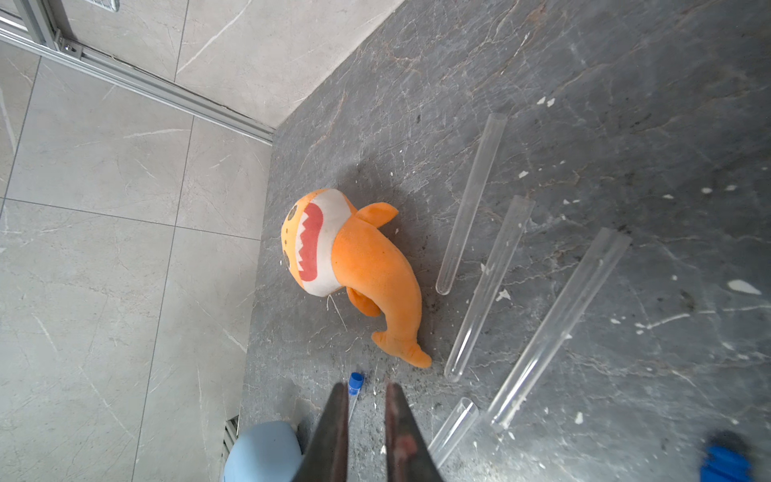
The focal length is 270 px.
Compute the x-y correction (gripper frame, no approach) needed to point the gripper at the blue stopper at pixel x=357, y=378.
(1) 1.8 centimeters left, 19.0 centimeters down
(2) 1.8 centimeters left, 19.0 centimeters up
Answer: 1
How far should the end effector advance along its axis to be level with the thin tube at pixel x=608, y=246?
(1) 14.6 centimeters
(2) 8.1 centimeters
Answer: 2
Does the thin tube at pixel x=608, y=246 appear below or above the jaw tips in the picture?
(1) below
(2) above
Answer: 2
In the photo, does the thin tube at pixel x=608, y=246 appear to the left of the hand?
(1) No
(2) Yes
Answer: 1
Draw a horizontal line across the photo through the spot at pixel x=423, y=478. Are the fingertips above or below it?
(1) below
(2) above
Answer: 2
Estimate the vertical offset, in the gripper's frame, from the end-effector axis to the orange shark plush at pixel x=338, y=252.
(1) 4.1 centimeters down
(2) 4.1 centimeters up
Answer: 1
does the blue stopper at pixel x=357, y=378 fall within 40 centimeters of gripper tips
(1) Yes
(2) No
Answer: 1
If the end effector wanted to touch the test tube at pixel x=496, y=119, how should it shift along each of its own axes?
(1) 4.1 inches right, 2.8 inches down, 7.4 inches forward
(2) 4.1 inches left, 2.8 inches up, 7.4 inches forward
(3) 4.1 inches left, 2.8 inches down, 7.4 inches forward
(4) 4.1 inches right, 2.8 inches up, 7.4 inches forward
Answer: 4
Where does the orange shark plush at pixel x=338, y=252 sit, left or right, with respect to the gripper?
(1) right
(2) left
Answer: 2
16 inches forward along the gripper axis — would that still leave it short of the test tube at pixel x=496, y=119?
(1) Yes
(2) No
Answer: 2
